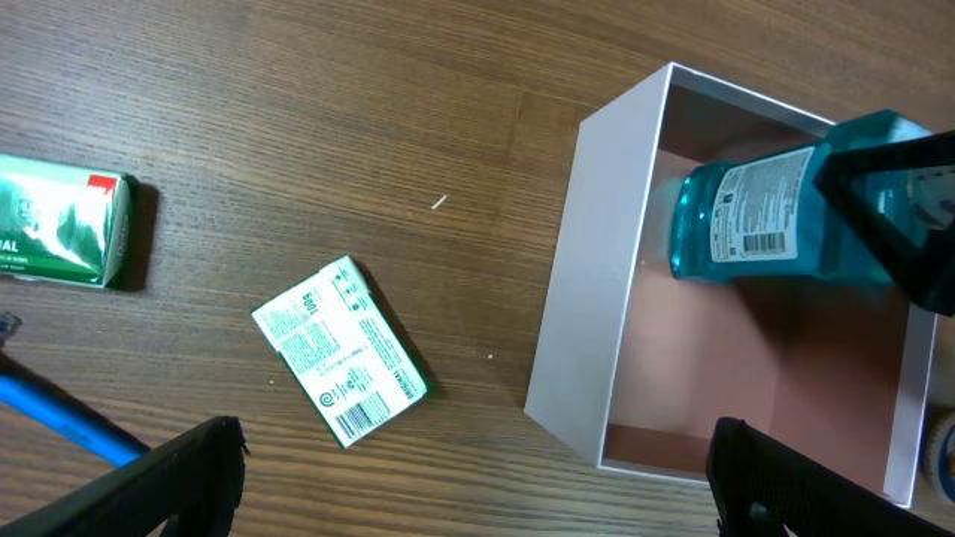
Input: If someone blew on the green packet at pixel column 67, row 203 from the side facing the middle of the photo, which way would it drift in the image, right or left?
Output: Left.
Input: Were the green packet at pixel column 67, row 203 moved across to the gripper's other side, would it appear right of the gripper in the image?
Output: Yes.
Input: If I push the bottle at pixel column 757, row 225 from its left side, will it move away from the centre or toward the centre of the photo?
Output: Away from the centre.
